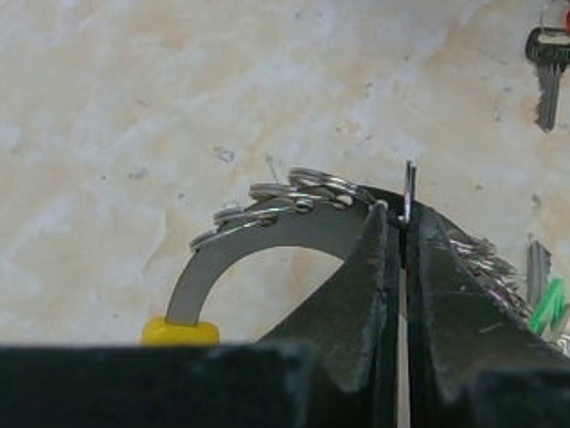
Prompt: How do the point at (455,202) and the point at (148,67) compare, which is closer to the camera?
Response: the point at (455,202)

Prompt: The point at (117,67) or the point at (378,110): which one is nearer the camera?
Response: the point at (378,110)

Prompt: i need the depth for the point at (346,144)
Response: 29.3 cm

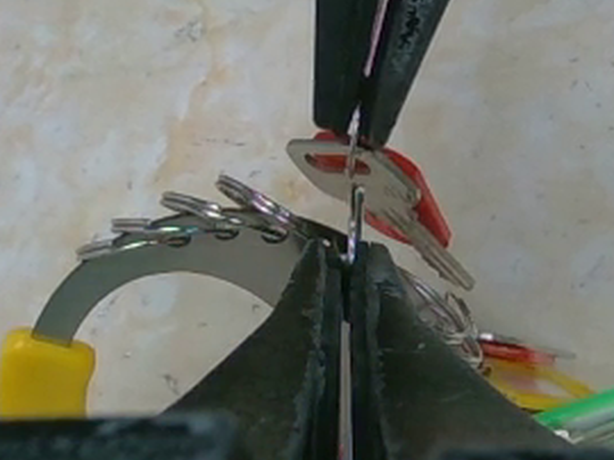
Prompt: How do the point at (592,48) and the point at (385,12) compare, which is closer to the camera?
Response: the point at (385,12)

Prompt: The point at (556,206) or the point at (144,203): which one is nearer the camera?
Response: the point at (556,206)

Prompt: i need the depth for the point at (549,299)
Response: 24.8 cm

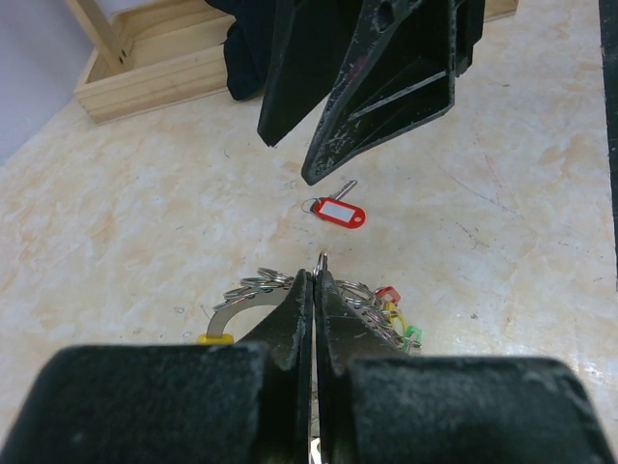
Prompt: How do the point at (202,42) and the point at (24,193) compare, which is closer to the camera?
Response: the point at (24,193)

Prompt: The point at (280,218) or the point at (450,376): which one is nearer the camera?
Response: the point at (450,376)

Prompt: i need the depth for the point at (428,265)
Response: 29.1 cm

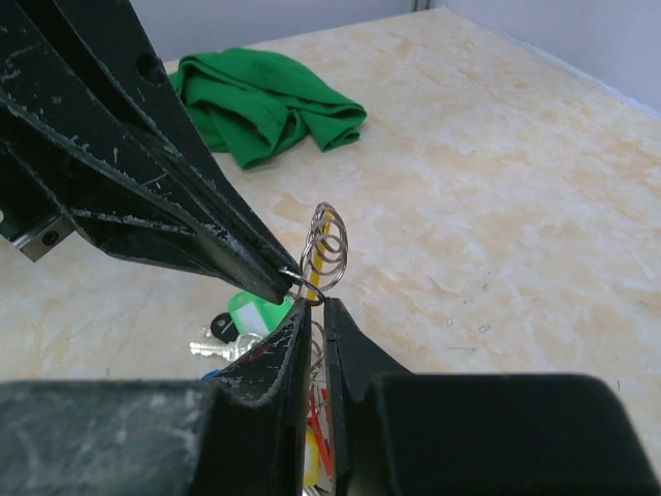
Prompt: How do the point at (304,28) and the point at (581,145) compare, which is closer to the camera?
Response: the point at (581,145)

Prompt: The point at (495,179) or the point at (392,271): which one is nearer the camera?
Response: the point at (392,271)

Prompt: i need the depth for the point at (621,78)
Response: 51.6 cm

